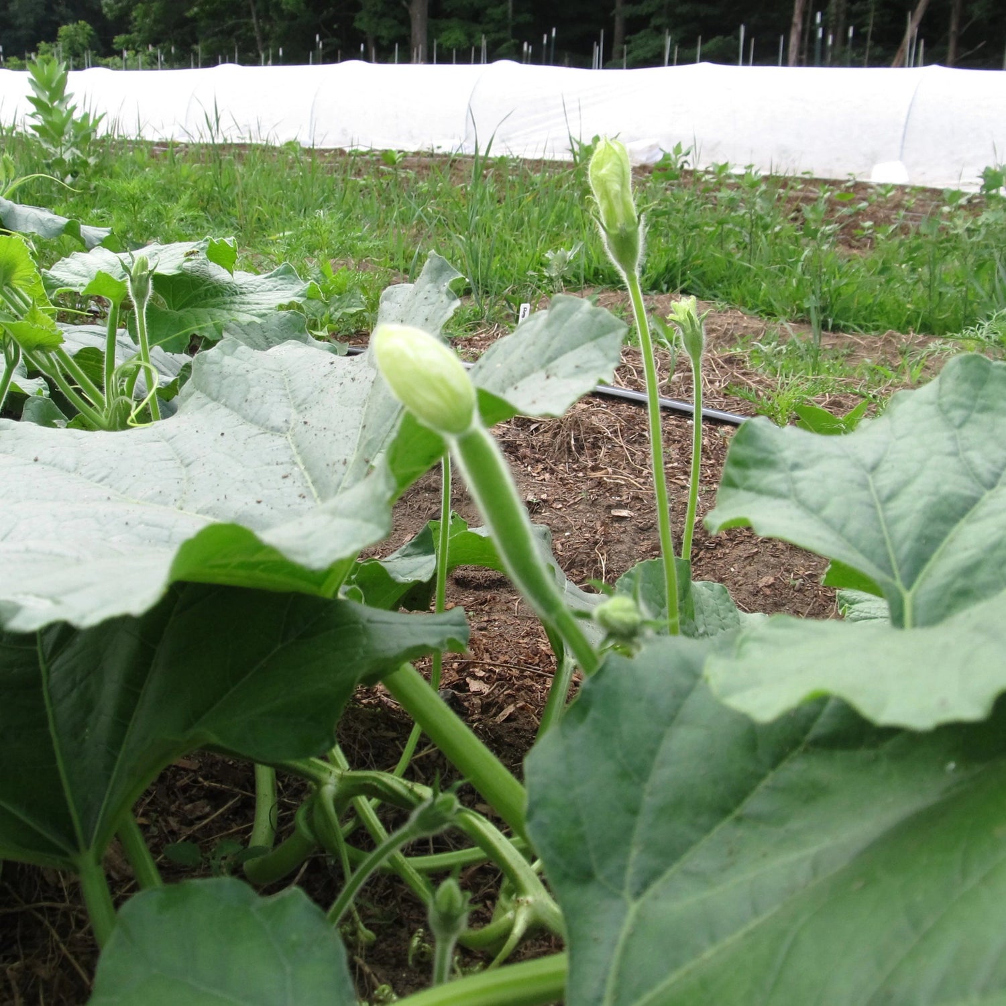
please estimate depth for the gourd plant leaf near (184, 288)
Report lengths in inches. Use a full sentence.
In camera coordinates, the gourd plant leaf near (184, 288) has a depth of 51.4 in.
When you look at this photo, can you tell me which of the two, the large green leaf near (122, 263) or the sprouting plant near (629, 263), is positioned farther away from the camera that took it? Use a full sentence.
Of the large green leaf near (122, 263) and the sprouting plant near (629, 263), the more distant from the viewpoint is the large green leaf.
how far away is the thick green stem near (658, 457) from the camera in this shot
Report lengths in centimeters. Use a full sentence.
Looking through the camera, the thick green stem near (658, 457) is about 86.9 cm away.
